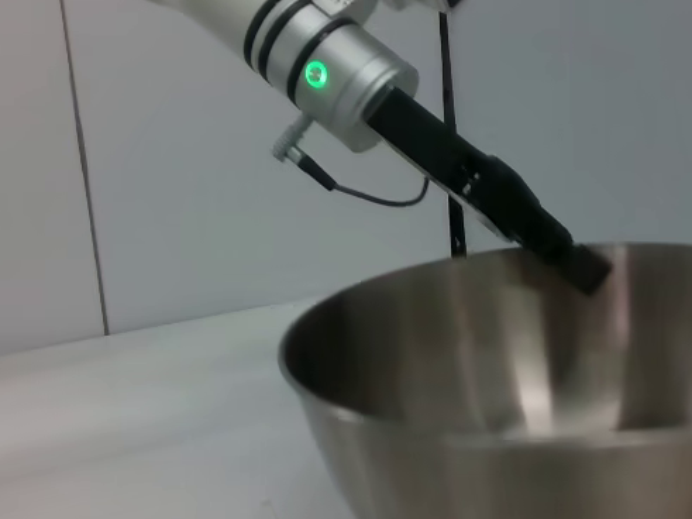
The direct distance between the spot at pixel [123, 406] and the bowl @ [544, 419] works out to thirty-five centimetres.
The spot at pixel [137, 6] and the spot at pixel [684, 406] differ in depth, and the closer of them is the spot at pixel [684, 406].
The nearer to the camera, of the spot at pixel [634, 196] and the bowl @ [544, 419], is the bowl @ [544, 419].
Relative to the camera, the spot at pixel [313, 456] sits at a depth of fifty-three centimetres.
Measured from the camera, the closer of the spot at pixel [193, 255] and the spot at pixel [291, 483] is the spot at pixel [291, 483].
